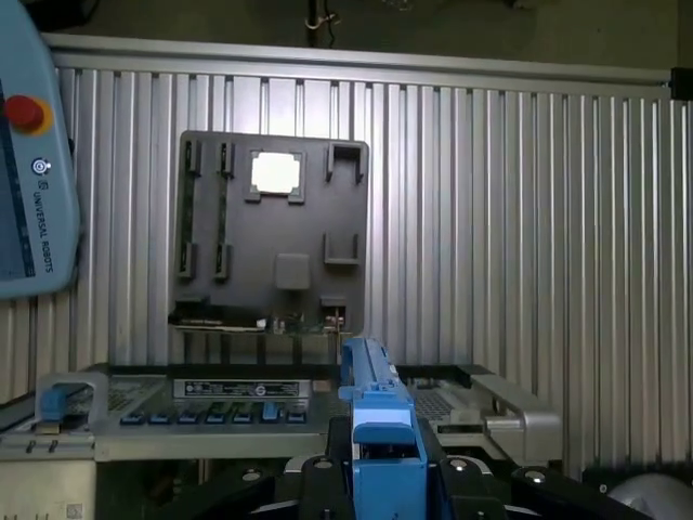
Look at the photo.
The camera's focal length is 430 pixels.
Question: Say whether the spot at pixel 196,246 sits closer to the lens than the disk at 378,432 does.
Answer: No

Question: Camera-to-spot at pixel 301,415 range?
Answer: 13.4 inches

Question: For this image, determine the depth of the spot at pixel 623,238.
Answer: 20.3 inches

Question: Tell me the distance between the camera and the spot at pixel 88,464.
Answer: 11.5 inches

